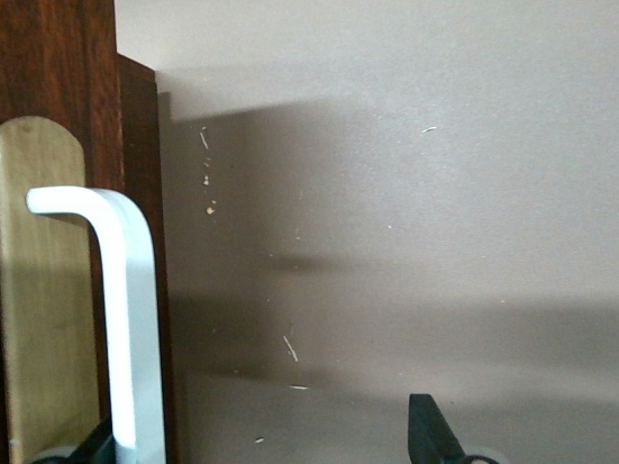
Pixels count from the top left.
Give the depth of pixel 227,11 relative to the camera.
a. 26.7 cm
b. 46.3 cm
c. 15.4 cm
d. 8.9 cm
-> a
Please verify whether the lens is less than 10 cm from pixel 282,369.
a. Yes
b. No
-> b
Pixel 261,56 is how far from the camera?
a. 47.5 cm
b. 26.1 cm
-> b
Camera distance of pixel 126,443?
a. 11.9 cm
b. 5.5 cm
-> a
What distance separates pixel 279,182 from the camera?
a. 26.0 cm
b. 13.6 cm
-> a
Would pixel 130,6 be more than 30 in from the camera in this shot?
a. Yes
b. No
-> b
